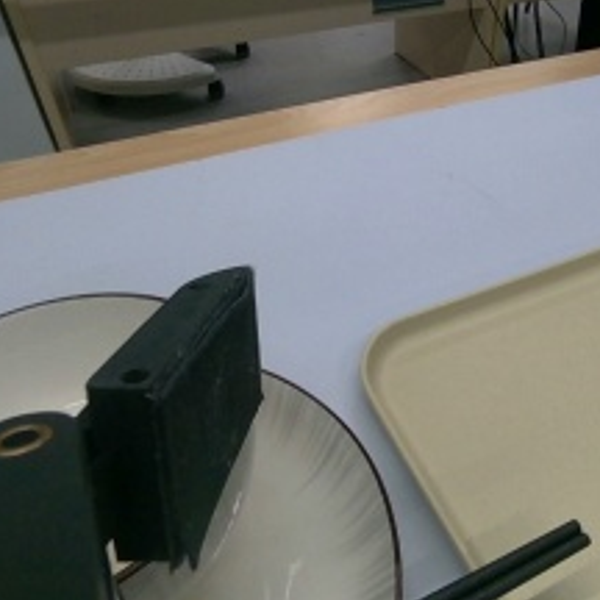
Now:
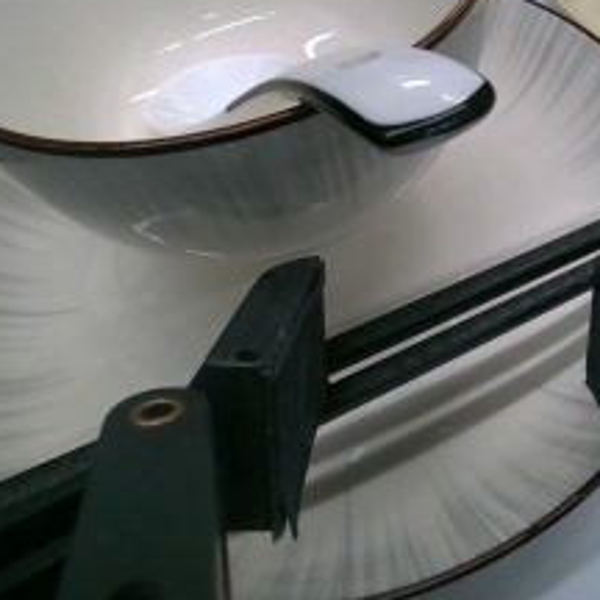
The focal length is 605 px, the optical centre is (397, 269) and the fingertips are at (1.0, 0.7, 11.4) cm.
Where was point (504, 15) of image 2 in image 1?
[305, 411]
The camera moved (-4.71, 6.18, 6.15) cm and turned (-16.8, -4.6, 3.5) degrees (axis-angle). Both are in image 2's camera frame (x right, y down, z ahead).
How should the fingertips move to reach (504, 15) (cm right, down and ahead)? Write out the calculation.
Same point in image 1: (305, 411)
Lens distortion: small
Without the rotation = (305, 411) rotated by (16.8, 4.6, -3.5) degrees = (359, 234)
Disparity in y = 234 - 15 = 219 px
Pixels from centre = 234 - 269 = -35 px
Depth = (focal length * move down - pixels from centre * move ahead) / disparity = (605 * 6.18 - (-35) * 6.15) / 219 = (3738.9 - (-215.25)) / 219 = 3954.15 / 219 = 18.1 cm
Right of the camera = (x - centre x) * depth / focal length = (504 - 397) * 18.1 / 605 = 3.2 cm
Down from the camera = (y - centre y) * depth / focal length = (15 - 269) * 18.1 / 605 = -7.6 cm
Offset = (right, down, depth) - fingertips = (3.2, -7.6, 18.1) - (1.0, 0.7, 11.4) = (2.2, -8.3, 6.7) cm
Between the fingers? no
